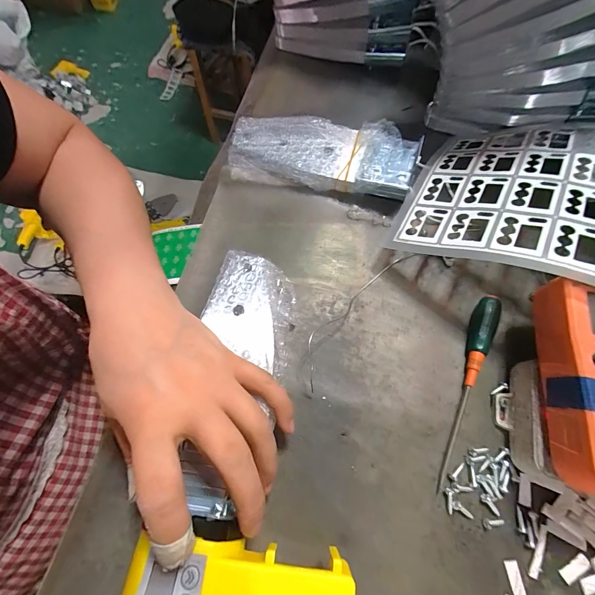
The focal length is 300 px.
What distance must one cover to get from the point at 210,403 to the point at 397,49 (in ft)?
1.32

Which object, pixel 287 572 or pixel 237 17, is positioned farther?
pixel 237 17

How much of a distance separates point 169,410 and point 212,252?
152 mm

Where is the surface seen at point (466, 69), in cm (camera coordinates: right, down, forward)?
(15.0, -20.3, 27.1)

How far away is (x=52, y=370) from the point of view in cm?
24.3

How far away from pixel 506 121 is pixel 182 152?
138.9 cm

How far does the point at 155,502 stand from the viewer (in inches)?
5.17

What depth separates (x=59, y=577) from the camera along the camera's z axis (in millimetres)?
183

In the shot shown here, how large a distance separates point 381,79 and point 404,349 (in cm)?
31.8

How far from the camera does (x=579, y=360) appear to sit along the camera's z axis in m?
0.17

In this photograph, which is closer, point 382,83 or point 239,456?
point 239,456

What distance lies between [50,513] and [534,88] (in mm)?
537

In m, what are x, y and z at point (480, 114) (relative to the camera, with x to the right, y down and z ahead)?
(0.179, -0.179, 0.297)

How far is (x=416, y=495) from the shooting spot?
203 mm

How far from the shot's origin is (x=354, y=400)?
22.5 cm

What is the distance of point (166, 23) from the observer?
5.017 ft

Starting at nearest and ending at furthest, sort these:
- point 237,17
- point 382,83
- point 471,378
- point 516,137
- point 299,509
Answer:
1. point 299,509
2. point 471,378
3. point 516,137
4. point 382,83
5. point 237,17

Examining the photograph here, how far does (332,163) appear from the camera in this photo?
277mm

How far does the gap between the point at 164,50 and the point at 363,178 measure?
1835 millimetres

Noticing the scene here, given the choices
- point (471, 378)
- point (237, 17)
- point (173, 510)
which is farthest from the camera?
point (237, 17)

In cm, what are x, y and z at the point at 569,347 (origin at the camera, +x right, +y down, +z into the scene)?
(16.1, 2.9, 18.0)

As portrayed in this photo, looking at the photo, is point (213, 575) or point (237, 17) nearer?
point (213, 575)

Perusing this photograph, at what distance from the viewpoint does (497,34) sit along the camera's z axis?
25.0cm
